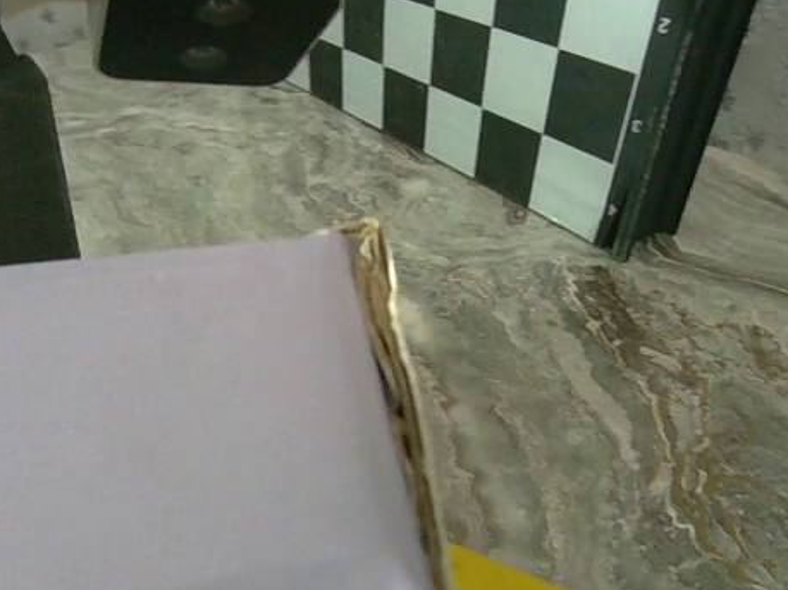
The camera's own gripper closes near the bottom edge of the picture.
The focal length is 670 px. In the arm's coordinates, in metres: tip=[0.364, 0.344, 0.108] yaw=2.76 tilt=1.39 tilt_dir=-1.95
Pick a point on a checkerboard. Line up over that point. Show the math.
Checkerboard: pixel (556, 36)
Going straight down, the gripper lands: below the picture
Offset right in the picture ≈ 0.088 m
Offset up in the picture ≈ 0.250 m
Picture right, in the arm's axes = (cos(yaw), sin(yaw)) = (cos(2.76), sin(2.76)) = (-0.928, 0.372)
Picture up, in the arm's axes = (-sin(yaw), cos(yaw)) = (-0.372, -0.928)
Move = offset right * picture right + offset up * picture up = 0.088 * (-0.928, 0.372) + 0.250 * (-0.372, -0.928) = (-0.175, -0.199) m
New position = tip + move = (0.364, 0.344) + (-0.175, -0.199) = (0.189, 0.145) m
Length of the move = sqrt((-0.175)^2 + (-0.199)^2) = 0.265 m
Lined up already (within 0.02 m)? 0.265 >= 0.02, so no
